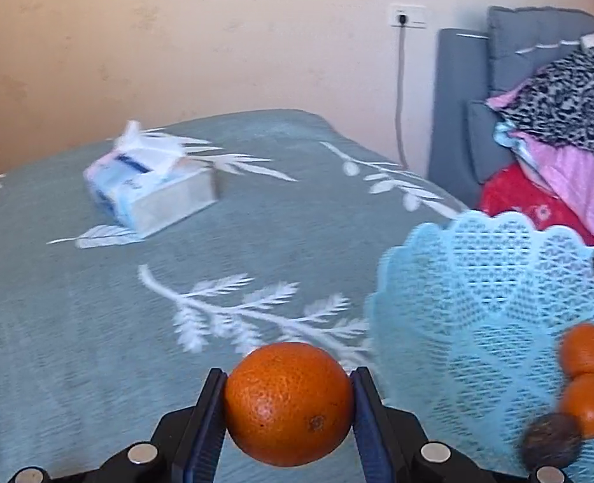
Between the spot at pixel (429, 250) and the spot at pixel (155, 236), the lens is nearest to the spot at pixel (429, 250).
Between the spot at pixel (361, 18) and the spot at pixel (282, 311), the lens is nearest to the spot at pixel (282, 311).
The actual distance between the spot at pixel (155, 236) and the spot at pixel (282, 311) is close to 0.15 m.
